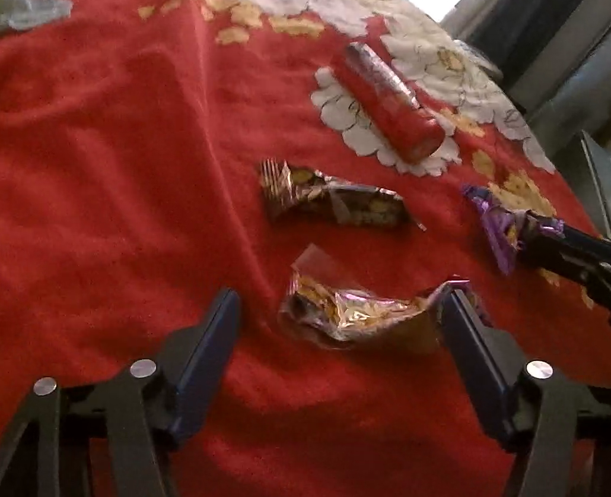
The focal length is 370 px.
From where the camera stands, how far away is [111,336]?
9.9 cm

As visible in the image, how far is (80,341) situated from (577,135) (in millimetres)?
1577

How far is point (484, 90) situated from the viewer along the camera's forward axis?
0.320 metres

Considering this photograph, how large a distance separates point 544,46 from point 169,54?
2185 millimetres

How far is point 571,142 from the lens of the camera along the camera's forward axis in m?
1.115

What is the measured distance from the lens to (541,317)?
0.597ft

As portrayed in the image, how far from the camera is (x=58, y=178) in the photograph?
0.380 feet

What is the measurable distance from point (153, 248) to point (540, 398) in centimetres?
12.0

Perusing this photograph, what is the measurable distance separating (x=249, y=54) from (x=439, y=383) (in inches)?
8.23

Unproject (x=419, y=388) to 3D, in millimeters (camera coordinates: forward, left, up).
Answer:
(130, -43, -56)

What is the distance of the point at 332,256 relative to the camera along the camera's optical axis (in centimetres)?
15.0

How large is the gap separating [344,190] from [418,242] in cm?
4.9

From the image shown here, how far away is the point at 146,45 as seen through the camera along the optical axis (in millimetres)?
165

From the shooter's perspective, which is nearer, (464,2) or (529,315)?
(529,315)

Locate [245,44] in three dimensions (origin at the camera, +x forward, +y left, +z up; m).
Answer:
(0.206, 0.042, 0.129)

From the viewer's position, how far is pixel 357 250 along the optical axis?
0.157 meters

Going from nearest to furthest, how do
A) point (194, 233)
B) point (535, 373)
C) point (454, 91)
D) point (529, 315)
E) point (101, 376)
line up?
point (535, 373), point (101, 376), point (194, 233), point (529, 315), point (454, 91)

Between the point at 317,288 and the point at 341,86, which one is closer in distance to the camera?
the point at 317,288

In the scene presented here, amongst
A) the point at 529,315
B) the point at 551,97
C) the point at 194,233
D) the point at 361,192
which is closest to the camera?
the point at 194,233

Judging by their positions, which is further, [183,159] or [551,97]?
[551,97]

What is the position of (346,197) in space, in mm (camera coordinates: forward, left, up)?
(157, -18, 22)

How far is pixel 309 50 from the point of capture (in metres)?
0.233

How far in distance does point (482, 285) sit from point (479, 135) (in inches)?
6.22
